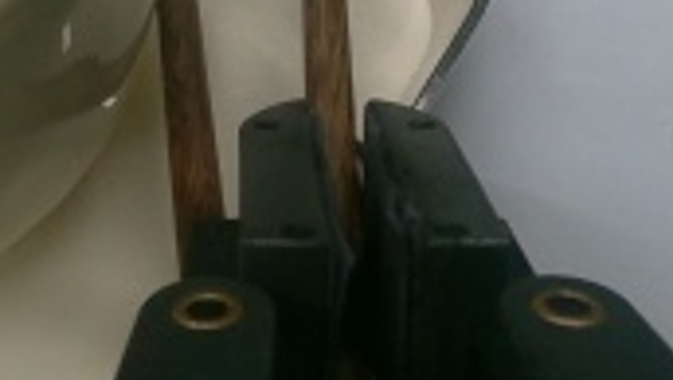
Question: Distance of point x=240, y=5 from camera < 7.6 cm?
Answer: Nope.

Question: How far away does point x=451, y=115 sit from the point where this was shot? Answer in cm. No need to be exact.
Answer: 14 cm.

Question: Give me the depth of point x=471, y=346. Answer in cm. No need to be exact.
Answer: 8 cm.

